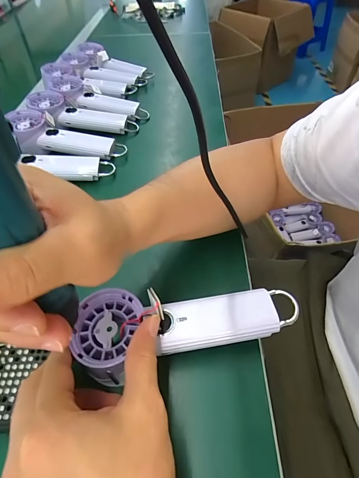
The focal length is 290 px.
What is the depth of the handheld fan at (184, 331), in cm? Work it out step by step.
Opposite edges: (73, 331), (293, 324)
Physical size ≈ 18.5 cm
Apparent size = √((293 − 73)² + (331 − 324)²) = 220 px
Distance from the camera = focal length × physical size ÷ apparent size = 290 × 18.5 ÷ 220 = 24.4 cm
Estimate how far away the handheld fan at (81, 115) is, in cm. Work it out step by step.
Opposite edges: (27, 96), (136, 132)
Physical size ≈ 20.9 cm
Apparent size = √((136 − 27)² + (132 − 96)²) = 115 px
Distance from the camera = focal length × physical size ÷ apparent size = 290 × 20.9 ÷ 115 = 52.7 cm
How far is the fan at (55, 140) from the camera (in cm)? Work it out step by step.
Opposite edges: (13, 136), (125, 145)
Physical size ≈ 18.5 cm
Apparent size = √((125 − 13)² + (145 − 136)²) = 112 px
Distance from the camera = focal length × physical size ÷ apparent size = 290 × 18.5 ÷ 112 = 47.9 cm
